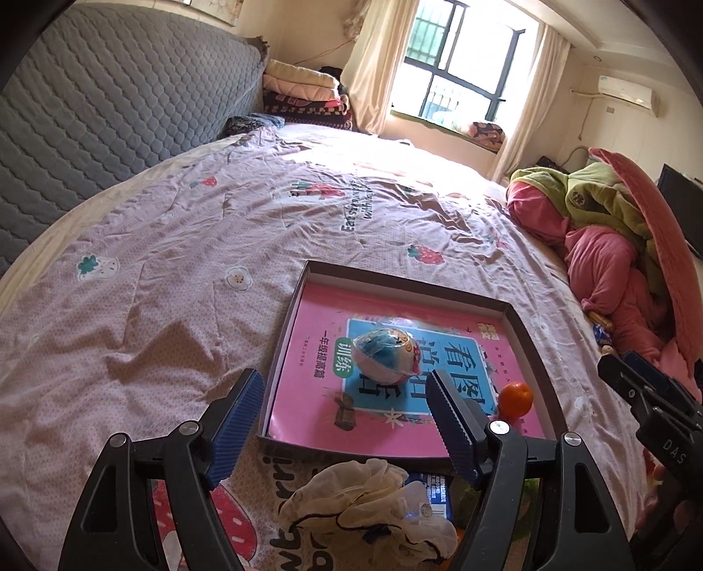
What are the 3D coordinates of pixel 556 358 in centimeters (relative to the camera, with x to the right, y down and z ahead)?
(31.7, 8.6, 31.7)

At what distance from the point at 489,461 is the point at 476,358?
0.26 m

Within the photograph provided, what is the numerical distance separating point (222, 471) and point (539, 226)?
1.03 meters

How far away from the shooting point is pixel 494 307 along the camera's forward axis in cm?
35.4

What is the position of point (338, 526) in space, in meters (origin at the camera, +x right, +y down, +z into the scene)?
(-0.005, 0.124, 0.112)

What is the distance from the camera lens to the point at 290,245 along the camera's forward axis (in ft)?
1.25

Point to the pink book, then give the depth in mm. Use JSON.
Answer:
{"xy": [308, 365], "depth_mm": 246}

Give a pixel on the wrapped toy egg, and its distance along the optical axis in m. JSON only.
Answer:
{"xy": [387, 356], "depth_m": 0.208}

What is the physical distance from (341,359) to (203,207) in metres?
0.36

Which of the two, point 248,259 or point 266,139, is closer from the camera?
point 248,259

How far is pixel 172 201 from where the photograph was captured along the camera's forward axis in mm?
399

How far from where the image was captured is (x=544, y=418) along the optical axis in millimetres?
227

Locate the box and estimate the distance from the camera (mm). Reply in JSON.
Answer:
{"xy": [286, 347], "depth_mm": 252}

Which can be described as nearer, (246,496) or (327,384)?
(246,496)

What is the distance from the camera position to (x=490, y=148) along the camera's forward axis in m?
2.29

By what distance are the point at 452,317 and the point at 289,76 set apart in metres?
1.78

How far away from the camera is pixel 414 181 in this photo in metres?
0.76

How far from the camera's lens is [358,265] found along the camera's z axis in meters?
0.40

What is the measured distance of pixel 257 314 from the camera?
0.28 metres
